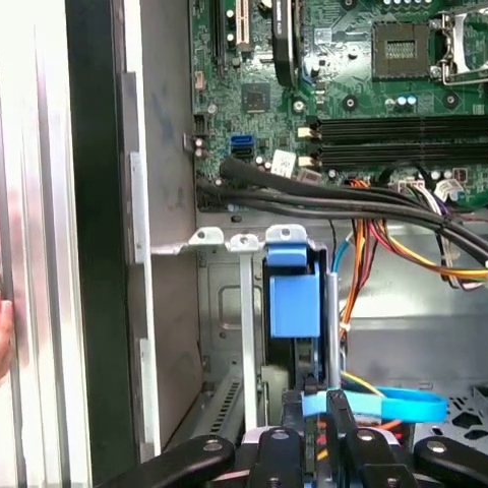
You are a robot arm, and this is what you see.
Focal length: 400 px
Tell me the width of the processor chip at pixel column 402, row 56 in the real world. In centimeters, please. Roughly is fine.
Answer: It measures about 4 cm.
